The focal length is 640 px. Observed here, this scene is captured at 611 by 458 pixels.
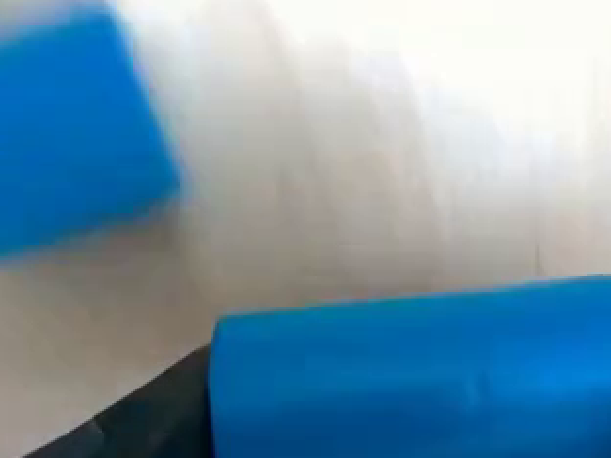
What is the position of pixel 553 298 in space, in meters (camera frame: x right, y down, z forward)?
(0.034, 0.010, 0.084)

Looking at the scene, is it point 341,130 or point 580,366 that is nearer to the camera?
point 580,366

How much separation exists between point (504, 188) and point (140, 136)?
0.07 meters

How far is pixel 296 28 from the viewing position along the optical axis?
0.372ft

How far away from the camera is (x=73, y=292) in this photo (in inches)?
4.82

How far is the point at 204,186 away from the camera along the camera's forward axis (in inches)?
4.65

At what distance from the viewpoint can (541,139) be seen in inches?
4.49

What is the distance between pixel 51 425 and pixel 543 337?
0.10m

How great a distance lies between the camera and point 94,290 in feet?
0.40

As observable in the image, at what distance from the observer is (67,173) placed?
0.317 feet

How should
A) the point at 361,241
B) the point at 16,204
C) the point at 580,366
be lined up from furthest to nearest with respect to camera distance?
the point at 361,241
the point at 16,204
the point at 580,366

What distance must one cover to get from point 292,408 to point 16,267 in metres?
0.07

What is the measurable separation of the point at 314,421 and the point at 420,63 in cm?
6.7

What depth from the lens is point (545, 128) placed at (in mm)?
114

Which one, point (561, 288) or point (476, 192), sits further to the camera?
point (476, 192)

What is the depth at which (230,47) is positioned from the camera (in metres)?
0.11

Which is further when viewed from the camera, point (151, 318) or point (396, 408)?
point (151, 318)

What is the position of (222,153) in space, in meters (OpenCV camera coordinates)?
(-0.015, -0.013, 0.117)

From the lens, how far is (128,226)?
0.394 feet

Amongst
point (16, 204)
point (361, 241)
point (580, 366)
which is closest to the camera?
point (580, 366)

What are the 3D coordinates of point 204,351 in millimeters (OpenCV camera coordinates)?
(-15, 19, 97)

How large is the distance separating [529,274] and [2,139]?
0.301 ft

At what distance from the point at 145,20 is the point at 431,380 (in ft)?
0.26
